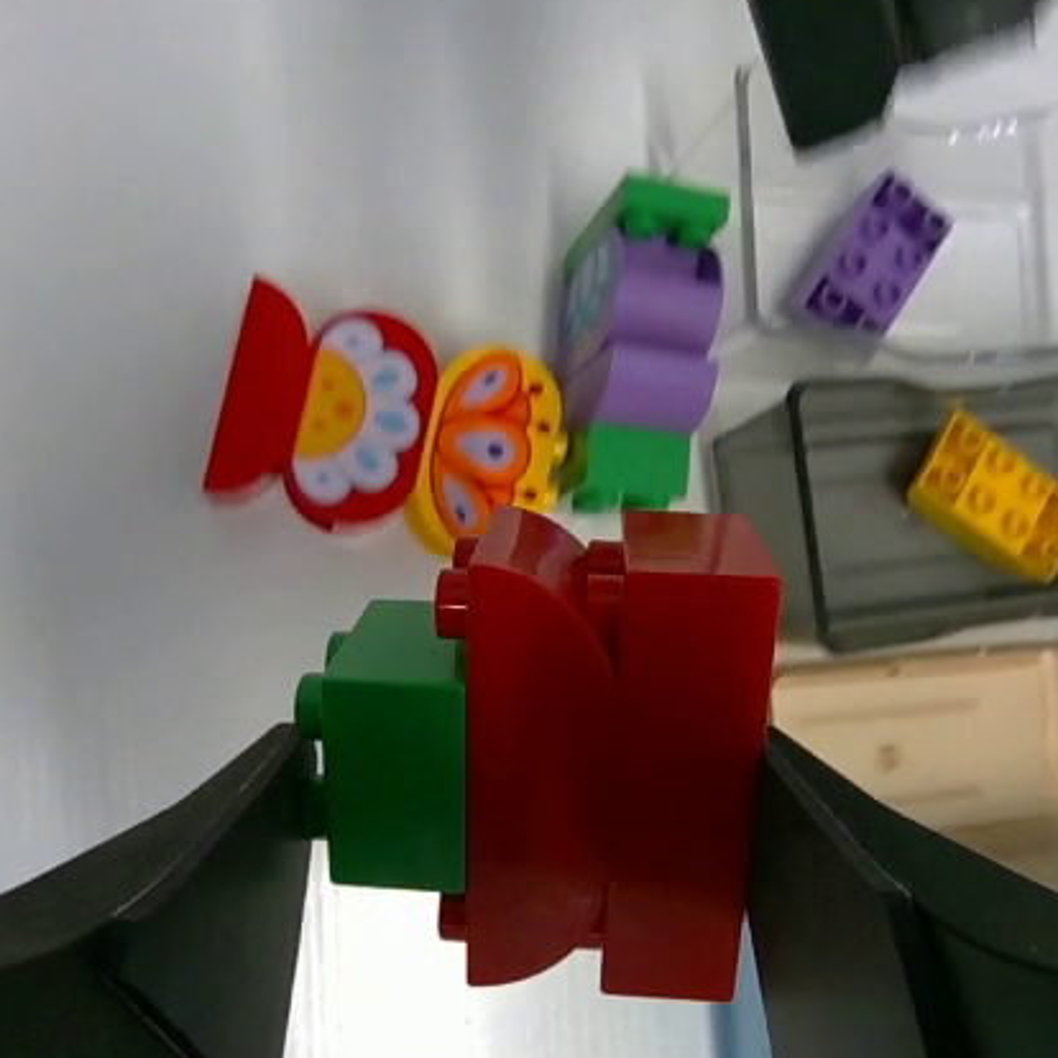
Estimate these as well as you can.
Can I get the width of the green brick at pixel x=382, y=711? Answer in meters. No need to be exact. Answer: I'd put it at 0.02 m.
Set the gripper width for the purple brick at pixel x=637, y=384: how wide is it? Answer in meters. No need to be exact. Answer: Probably around 0.02 m.
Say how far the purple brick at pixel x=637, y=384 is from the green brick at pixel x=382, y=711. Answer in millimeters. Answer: About 177 mm apart.
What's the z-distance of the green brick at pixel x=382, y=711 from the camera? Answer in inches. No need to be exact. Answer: About 5 in from the camera.
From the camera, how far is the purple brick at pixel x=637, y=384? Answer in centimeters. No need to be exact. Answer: Close to 28 cm.
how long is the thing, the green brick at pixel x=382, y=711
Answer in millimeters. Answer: Maybe 41 mm.
